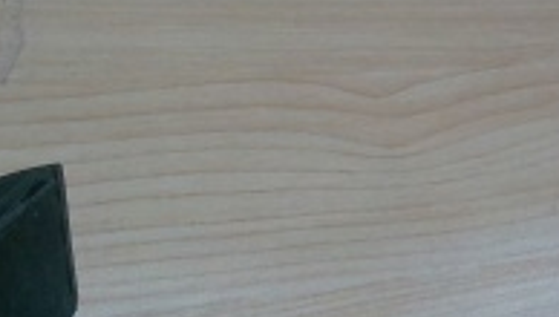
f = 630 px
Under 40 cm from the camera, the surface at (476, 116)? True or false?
True.
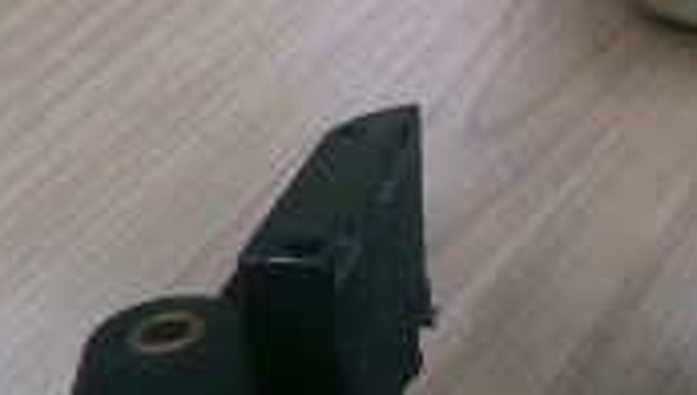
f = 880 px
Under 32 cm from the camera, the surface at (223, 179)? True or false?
True.
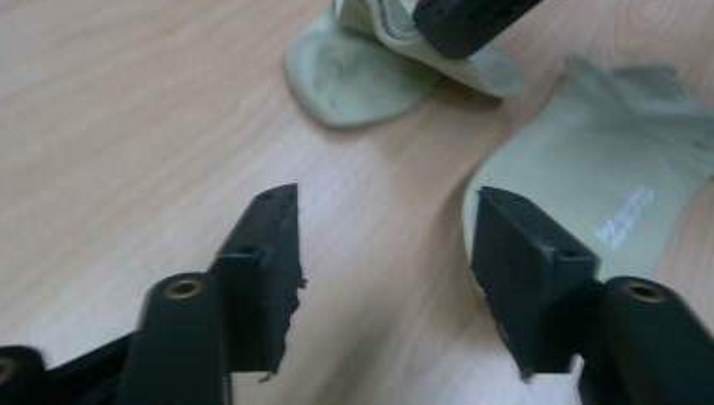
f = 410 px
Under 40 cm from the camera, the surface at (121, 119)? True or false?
True.
